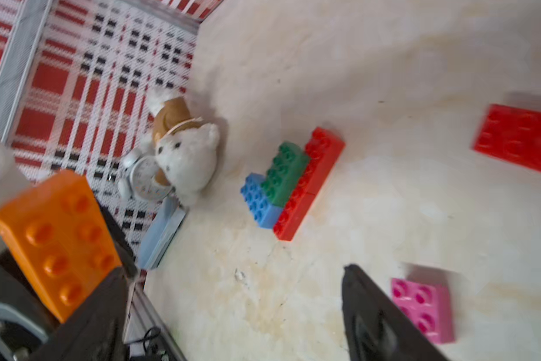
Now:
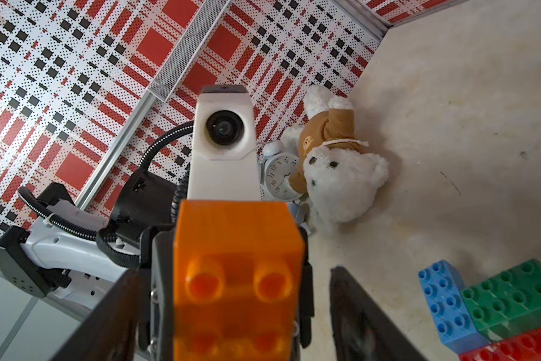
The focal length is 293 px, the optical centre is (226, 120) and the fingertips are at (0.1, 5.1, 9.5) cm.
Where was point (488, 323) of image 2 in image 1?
[274, 195]
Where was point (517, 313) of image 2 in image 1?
[284, 178]
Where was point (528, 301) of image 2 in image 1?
[285, 167]
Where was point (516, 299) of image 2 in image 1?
[281, 170]
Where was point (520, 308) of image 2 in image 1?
[284, 174]
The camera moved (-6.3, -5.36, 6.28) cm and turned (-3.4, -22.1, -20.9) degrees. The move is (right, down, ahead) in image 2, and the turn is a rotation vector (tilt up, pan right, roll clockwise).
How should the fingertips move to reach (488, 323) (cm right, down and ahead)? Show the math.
In image 1: (274, 195)
Lens distortion: small
With the camera's turn undone = (274, 195) rotated by (3.4, 22.1, 20.9) degrees = (367, 221)
Shift in x = 367 - 488 = -121 px
Pixels from centre = 367 - 226 = 141 px
Depth = (focal length × move right - pixels from centre × move ahead) / shift = (293 × (-6.3) - 141 × 6.28) / (-121) = (-1845.9 - 885.48) / (-121) = -2731.38 / (-121) = 22.6 cm
Right of the camera ≈ 20.2 cm
Down from the camera ≈ 14.6 cm
Offset = (right, down, depth) - fingertips = (20.2, 14.6, 22.6) - (0.1, 5.1, 9.5) = (20.1, 9.5, 13.1) cm
Between the fingers? no
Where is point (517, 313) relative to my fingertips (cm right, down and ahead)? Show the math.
In image 1: (284, 178)
Lens distortion: small
With the camera's turn undone = (284, 178) rotated by (3.4, 22.1, 20.9) degrees = (387, 209)
Shift in x = 387 - 517 = -130 px
Pixels from centre = 387 - 226 = 161 px
Depth = (focal length × move right - pixels from centre × move ahead) / shift = (293 × (-6.3) - 161 × 6.28) / (-130) = (-1845.9 - 1011.08) / (-130) = -2856.98 / (-130) = 22.0 cm
Right of the camera ≈ 21.9 cm
Down from the camera ≈ 13.5 cm
Offset = (right, down, depth) - fingertips = (21.9, 13.5, 22.0) - (0.1, 5.1, 9.5) = (21.8, 8.4, 12.5) cm
Between the fingers? no
